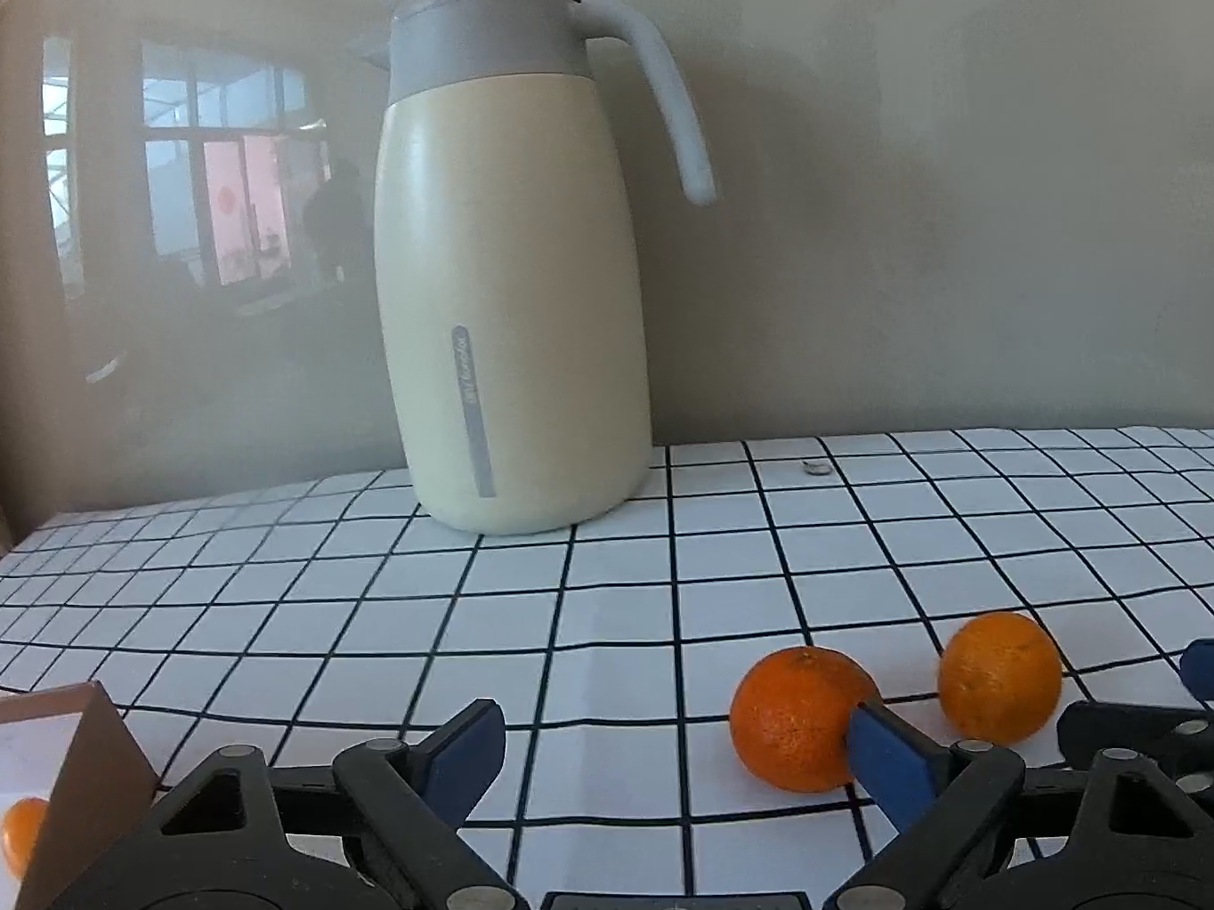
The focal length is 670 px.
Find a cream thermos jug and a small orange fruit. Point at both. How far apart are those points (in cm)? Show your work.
Cream thermos jug: at (506, 260), depth ≈ 25.6 cm
Small orange fruit: at (793, 705), depth ≈ 16.5 cm
Gap across the image ≈ 19.1 cm
Depth gap = 25.6 − 16.5 = 9.1 cm
Total distance = √(gap across the image² + depth gap²) = √(19.1² + 9.1²) = 21.2 cm
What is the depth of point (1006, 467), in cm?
35.6
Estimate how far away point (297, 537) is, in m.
0.334
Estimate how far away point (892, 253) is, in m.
0.369
